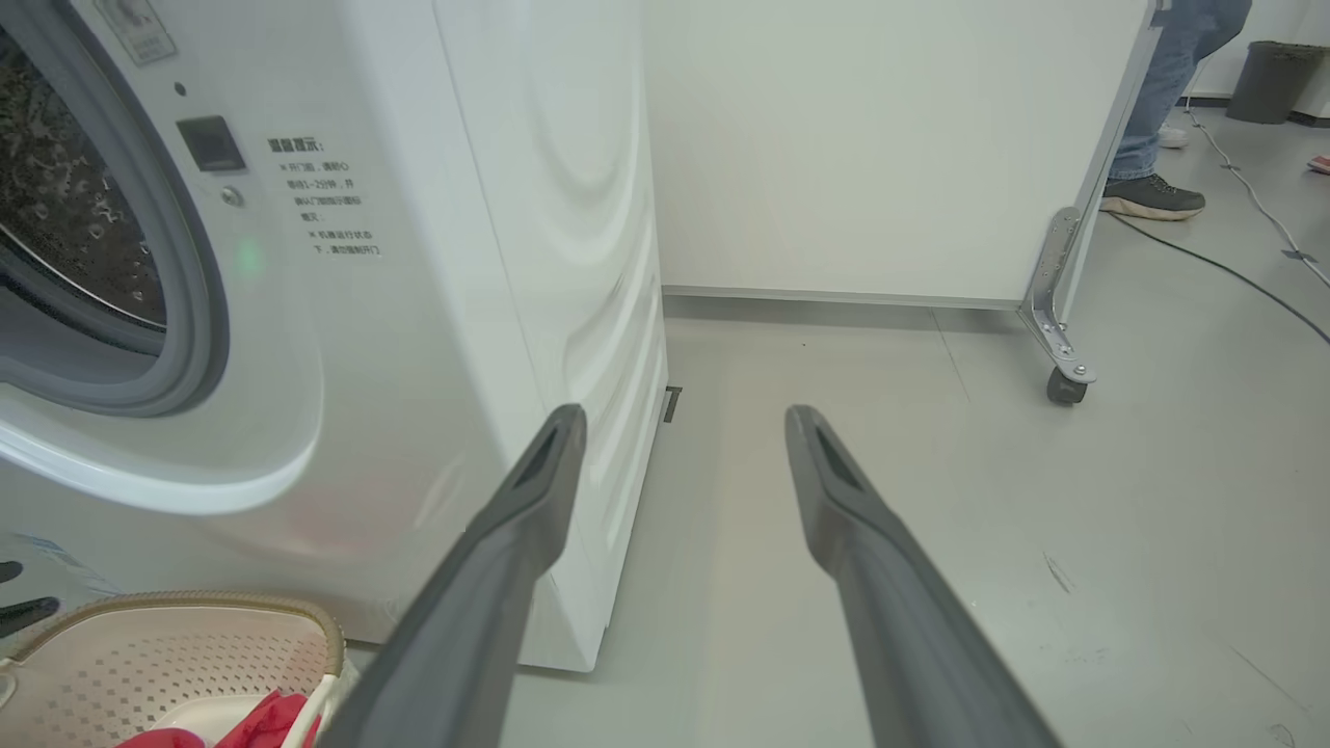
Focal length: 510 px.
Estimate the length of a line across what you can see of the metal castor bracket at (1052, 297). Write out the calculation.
Physical size ≈ 25.4 cm
Opposite edges: (1046, 234), (1063, 404)
Apparent size = √((1063 − 1046)² + (404 − 234)²) = 171 px
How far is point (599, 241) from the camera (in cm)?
42.1
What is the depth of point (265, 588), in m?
0.433
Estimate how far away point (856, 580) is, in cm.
7.3
